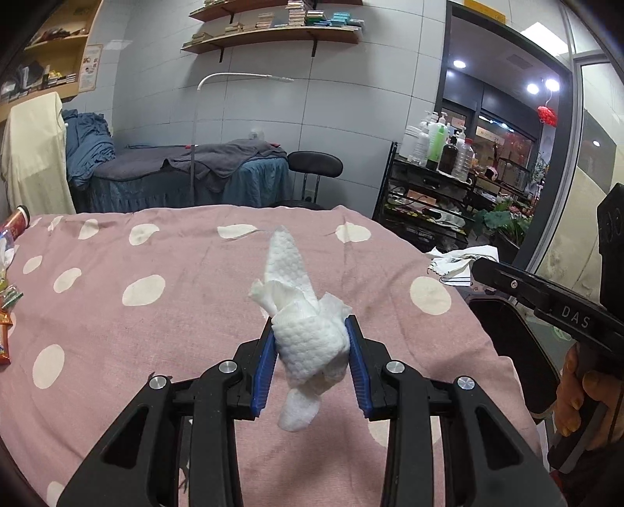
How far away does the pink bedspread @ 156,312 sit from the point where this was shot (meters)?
Maybe 0.232 meters.
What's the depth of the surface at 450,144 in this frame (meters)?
About 0.772 meters.
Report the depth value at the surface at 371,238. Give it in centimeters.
39.7 centimeters from the camera.
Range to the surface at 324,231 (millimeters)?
About 406 millimeters.
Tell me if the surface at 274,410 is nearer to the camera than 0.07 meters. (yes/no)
No
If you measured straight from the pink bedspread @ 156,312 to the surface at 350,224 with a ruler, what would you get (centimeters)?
34.3 centimeters
